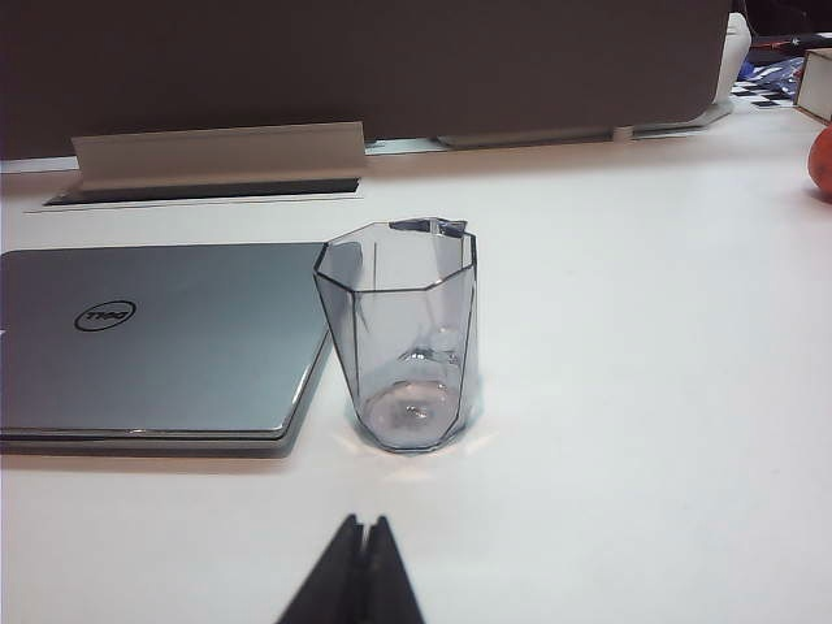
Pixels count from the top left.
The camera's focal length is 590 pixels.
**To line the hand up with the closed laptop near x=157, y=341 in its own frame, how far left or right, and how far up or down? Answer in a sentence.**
To center the closed laptop near x=157, y=341 on the tool axis, the gripper moves 169 mm to the left and 137 mm down.

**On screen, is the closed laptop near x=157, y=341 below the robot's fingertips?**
No.

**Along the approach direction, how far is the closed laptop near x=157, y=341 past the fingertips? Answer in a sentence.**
Along the gripper's pointing direction, the closed laptop near x=157, y=341 lies ahead of the fingertips by 253 mm.

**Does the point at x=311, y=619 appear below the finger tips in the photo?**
Yes.

